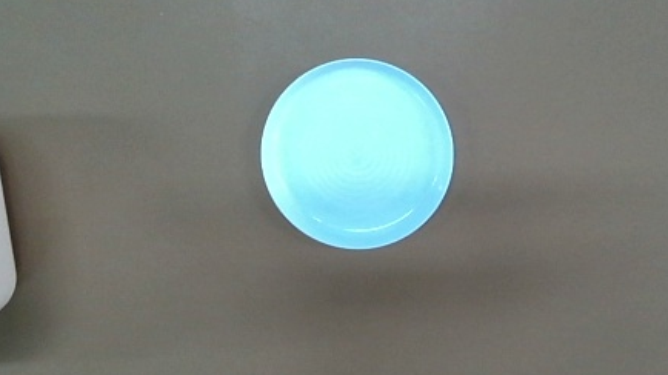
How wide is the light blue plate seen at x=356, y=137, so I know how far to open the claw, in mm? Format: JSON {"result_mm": 184}
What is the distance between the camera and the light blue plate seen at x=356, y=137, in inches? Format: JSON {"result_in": 22.9}
